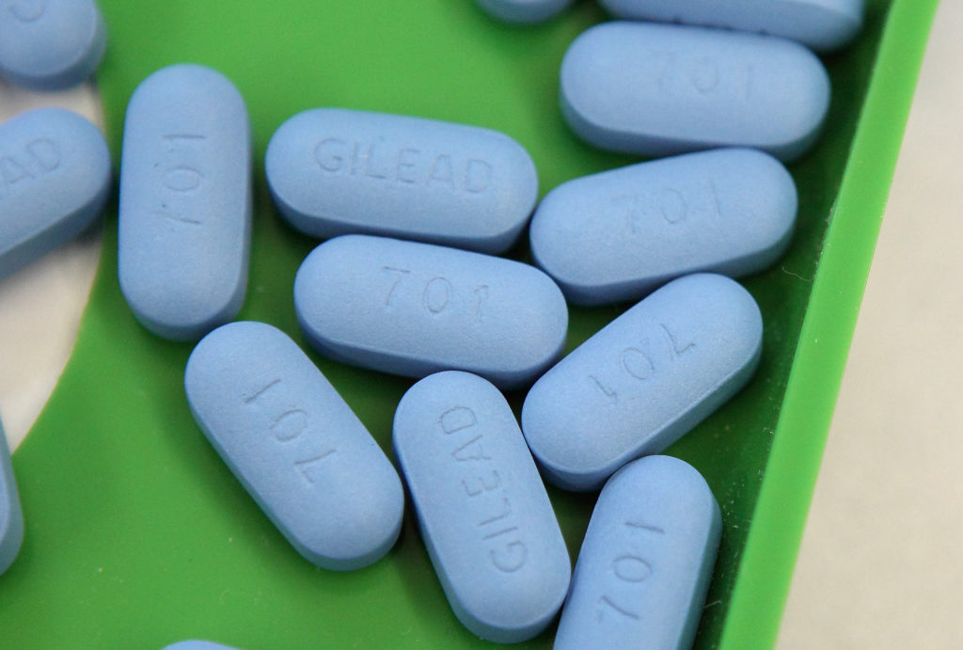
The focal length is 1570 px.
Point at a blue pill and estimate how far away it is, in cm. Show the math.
Location: (185, 201)
Endpoints: (181, 340), (189, 65)
Size in the image = sqrt((189 - 181)^2 + (340 - 65)^2) = 275 px
Physical size: about 1.9 cm
Distance = focal length * physical size / size in the image = 1570 * 1.9 / 275 = 10.8 cm
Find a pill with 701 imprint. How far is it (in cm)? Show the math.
Location: (430, 310)
Endpoints: (294, 289), (566, 329)
Size in the image = sqrt((566 - 294)^2 + (329 - 289)^2) = 275 px
Physical size: about 1.9 cm
Distance = focal length * physical size / size in the image = 1570 * 1.9 / 275 = 10.8 cm
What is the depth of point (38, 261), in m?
0.11
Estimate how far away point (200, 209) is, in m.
0.11
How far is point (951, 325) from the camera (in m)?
0.12
